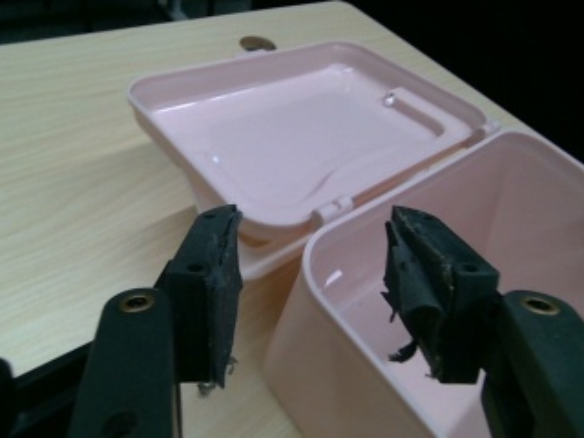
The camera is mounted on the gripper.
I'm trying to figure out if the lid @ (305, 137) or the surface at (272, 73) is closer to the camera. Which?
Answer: the lid @ (305, 137)
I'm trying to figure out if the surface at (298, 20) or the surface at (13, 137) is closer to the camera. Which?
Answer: the surface at (13, 137)
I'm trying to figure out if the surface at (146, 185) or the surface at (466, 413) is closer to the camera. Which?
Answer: the surface at (466, 413)
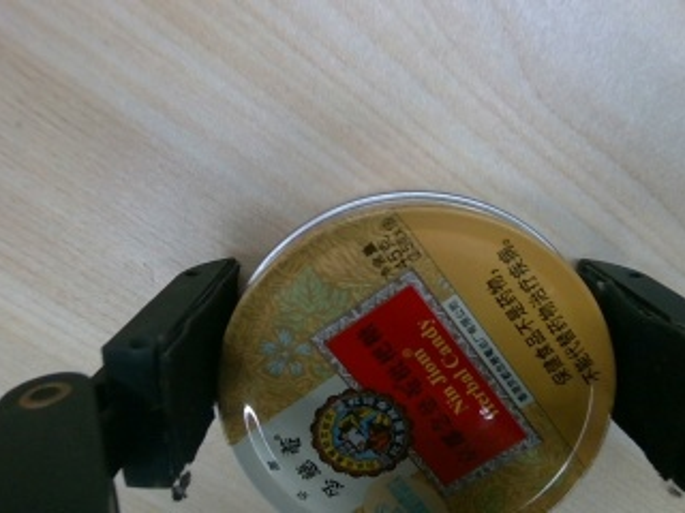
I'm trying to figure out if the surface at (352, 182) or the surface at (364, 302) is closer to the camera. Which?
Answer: the surface at (364, 302)
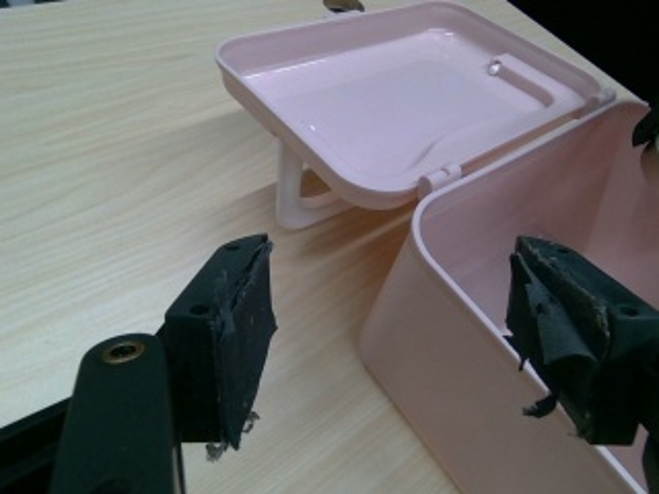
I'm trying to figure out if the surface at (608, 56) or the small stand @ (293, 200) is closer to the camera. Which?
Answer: the small stand @ (293, 200)
